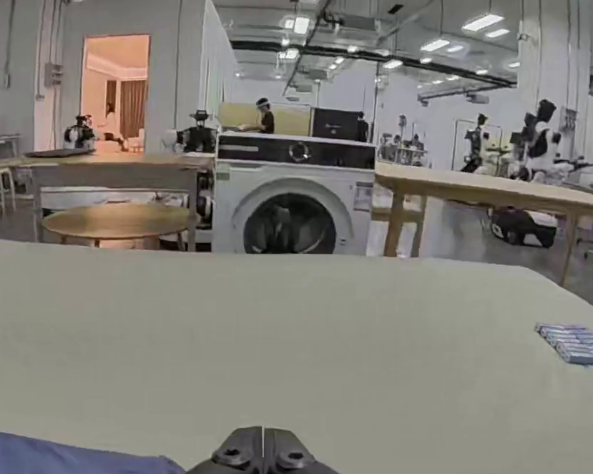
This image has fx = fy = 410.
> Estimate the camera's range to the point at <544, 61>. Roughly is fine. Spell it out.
five hundred thirty-one centimetres
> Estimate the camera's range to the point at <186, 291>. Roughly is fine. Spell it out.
seventy-one centimetres
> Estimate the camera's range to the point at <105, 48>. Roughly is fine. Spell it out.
five hundred seventy-five centimetres
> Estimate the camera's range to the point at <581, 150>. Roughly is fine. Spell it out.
five hundred forty-one centimetres
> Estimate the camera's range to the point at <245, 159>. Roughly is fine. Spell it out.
one hundred thirty-nine centimetres
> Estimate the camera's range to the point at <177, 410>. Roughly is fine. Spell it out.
thirty-nine centimetres
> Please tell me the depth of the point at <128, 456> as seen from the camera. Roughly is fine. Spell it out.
thirty centimetres
